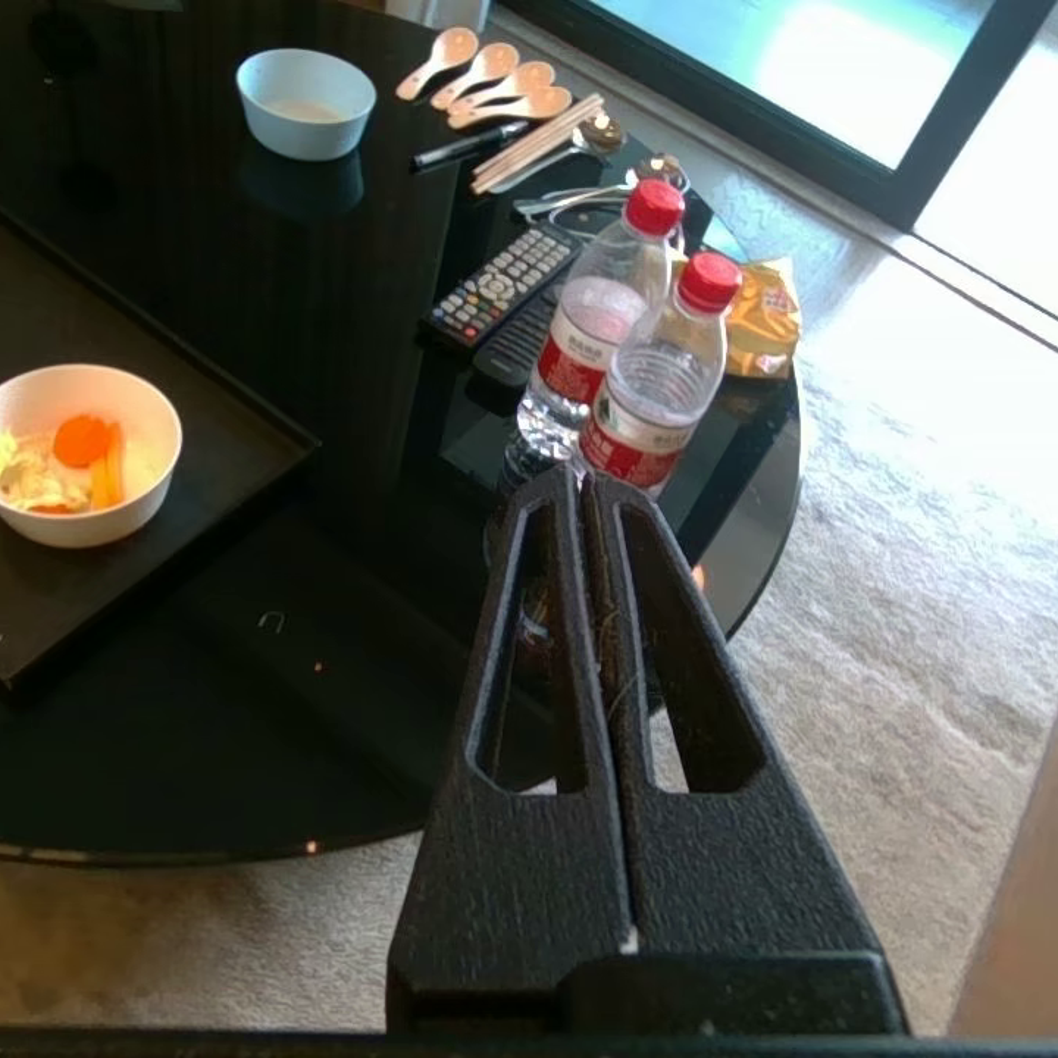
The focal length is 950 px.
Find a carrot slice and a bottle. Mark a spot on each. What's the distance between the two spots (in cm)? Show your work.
Carrot slice: pixel (81, 438), depth ~ 59.5 cm
Bottle: pixel (616, 274), depth ~ 59.3 cm
Gap across the image ~ 35.2 cm
Depth gap = 59.5 - 59.3 = 0.2 cm
Distance = sqrt(gap across the image**2 + depth gap**2) = sqrt(35.2**2 + 0.2**2) = 35.2 cm
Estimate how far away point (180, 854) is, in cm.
47.0
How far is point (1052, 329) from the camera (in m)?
1.754
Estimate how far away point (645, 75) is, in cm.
200.3
